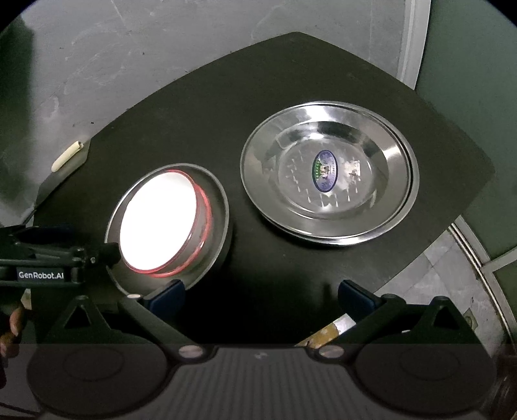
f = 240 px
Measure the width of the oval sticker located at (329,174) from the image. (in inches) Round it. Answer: ~1 inch
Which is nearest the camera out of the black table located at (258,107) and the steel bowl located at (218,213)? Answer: The steel bowl
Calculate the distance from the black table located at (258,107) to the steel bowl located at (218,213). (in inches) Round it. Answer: ~8 inches
